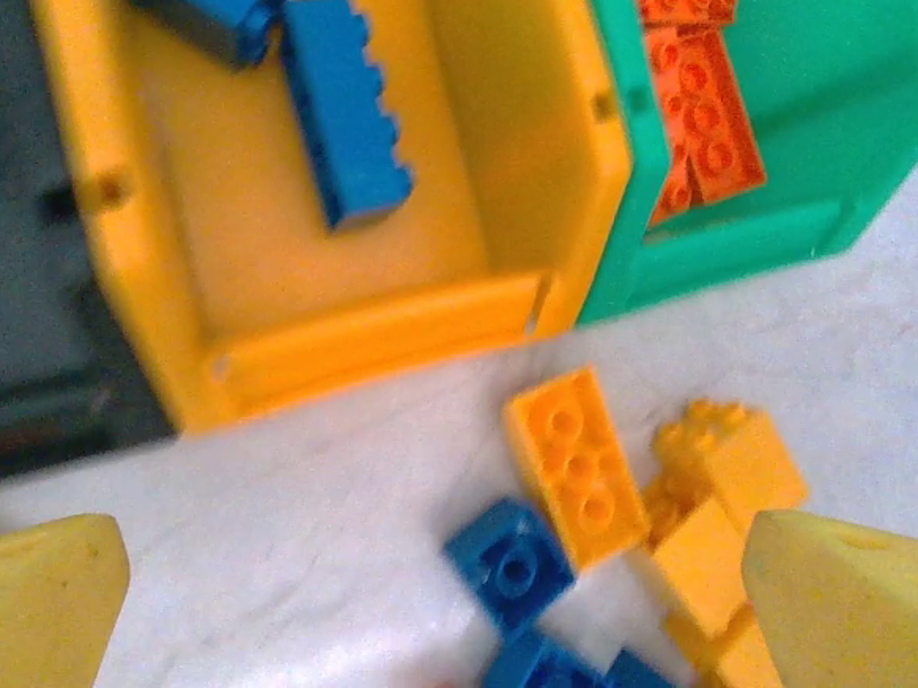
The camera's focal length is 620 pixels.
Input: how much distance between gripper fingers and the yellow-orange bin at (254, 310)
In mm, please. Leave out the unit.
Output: 125
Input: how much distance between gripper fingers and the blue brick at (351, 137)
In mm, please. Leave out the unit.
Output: 122
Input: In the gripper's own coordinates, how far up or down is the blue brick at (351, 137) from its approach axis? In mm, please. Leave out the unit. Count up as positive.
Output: 40
